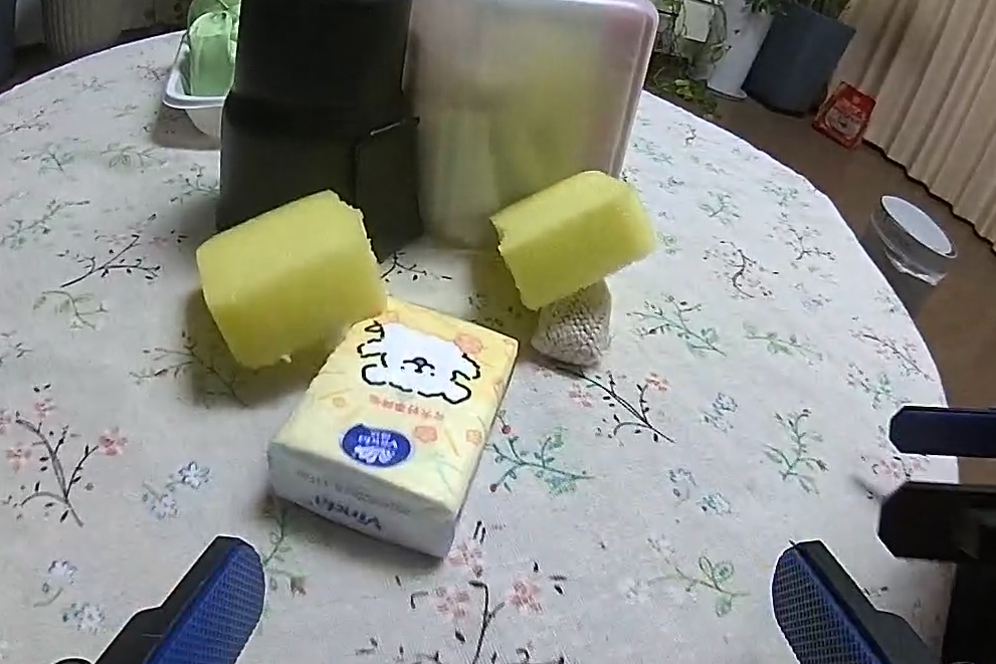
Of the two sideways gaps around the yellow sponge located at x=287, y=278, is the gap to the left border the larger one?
No
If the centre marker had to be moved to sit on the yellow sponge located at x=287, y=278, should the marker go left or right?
Left
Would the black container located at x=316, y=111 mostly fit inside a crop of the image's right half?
No
